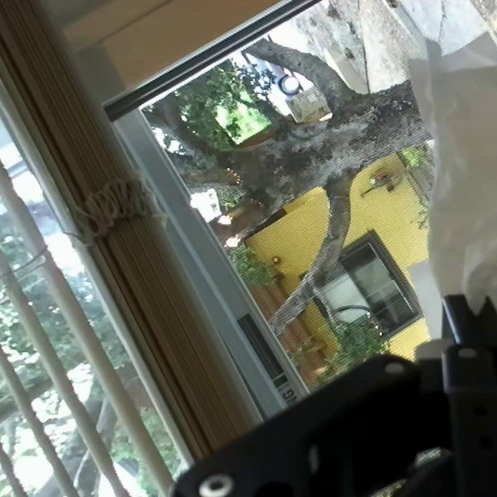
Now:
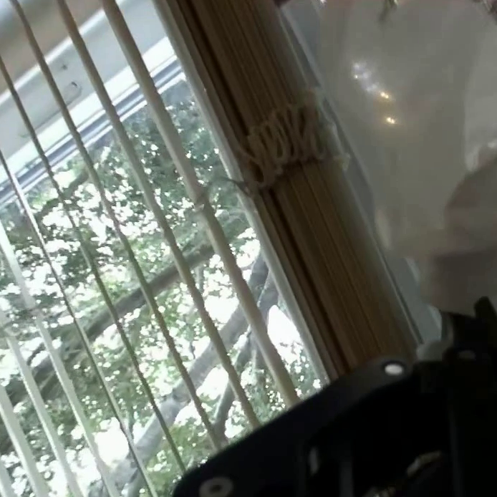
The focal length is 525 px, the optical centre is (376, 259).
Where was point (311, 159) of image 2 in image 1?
[136, 215]
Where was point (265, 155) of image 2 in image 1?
[100, 213]
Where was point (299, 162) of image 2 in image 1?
[127, 217]
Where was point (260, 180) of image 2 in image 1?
[95, 231]
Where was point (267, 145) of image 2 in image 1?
[101, 206]
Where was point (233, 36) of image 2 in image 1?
[74, 134]
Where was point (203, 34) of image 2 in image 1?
[49, 133]
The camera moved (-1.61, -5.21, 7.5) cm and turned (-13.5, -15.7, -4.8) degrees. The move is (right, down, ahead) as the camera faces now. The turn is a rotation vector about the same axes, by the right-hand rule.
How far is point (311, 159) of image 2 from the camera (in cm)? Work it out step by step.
Match in image 1: (136, 215)
Lens distortion: small
Without the rotation = (136, 215) rotated by (13.5, 15.7, 4.8) degrees = (296, 80)
Parallax in y = 80 - 159 = -79 px
Pixels from centre = 80 - 259 = -179 px
Depth = (focal length × move down - pixels from centre × move ahead) / parallax = (525 × (-5.21) - (-179) × 7.5) / (-79) = (-2735.25 - (-1342.5)) / (-79) = -1392.75 / (-79) = 17.6 cm
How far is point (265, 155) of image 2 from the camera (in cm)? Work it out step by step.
Match in image 1: (100, 213)
Lens distortion: small
Without the rotation = (100, 213) rotated by (13.5, 15.7, 4.8) degrees = (265, 77)
Parallax in y = 77 - 155 = -78 px
Pixels from centre = 77 - 259 = -182 px
Depth = (focal length × move down - pixels from centre × move ahead) / parallax = (525 × (-5.21) - (-182) × 7.5) / (-78) = (-2735.25 - (-1365)) / (-78) = -1370.25 / (-78) = 17.6 cm
